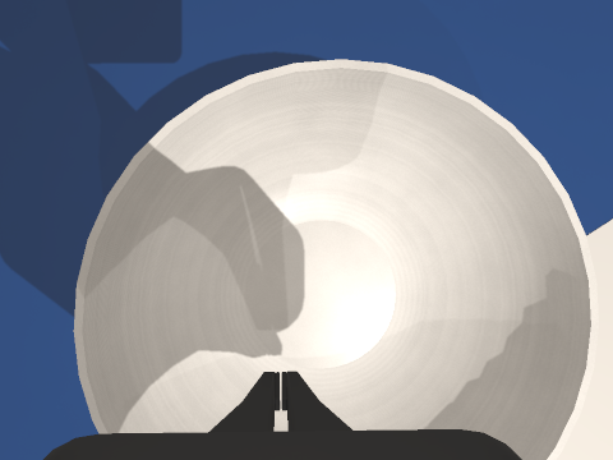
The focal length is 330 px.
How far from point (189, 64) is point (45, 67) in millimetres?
73

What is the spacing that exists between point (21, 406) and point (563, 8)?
35.3 cm

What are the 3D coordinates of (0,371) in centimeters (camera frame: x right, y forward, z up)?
(-16.0, 16.2, -7.4)

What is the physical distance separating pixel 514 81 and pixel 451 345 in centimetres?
14.1

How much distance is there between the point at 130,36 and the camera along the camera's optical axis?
0.163 m

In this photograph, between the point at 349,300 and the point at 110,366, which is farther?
the point at 349,300

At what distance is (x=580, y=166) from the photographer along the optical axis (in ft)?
0.617

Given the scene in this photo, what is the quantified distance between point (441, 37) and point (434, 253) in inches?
4.42

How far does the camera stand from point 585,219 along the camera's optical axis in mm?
189

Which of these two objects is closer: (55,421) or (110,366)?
(110,366)

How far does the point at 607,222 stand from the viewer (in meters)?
0.190

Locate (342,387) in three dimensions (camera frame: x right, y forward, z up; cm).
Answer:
(1.8, 17.4, -8.2)

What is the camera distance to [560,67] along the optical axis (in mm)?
185

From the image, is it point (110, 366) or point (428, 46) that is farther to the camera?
point (428, 46)

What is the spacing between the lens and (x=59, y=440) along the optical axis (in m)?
0.167

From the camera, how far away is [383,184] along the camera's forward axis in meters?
0.165

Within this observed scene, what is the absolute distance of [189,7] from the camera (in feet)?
0.542

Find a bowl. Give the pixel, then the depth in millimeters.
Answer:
[340, 265], 173 millimeters
